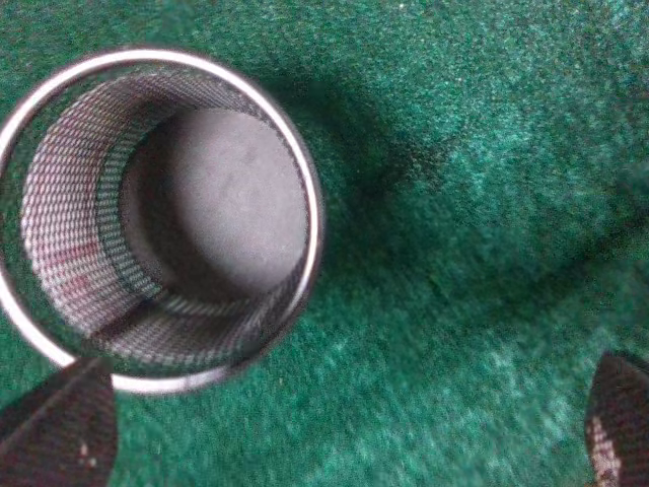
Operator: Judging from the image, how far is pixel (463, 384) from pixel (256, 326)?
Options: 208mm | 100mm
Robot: 100mm
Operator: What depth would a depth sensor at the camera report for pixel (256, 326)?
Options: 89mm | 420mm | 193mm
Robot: 193mm
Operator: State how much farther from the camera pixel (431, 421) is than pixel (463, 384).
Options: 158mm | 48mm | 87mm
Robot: 158mm
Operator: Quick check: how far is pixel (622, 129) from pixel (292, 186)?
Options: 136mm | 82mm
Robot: 136mm
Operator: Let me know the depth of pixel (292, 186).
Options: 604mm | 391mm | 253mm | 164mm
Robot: 253mm
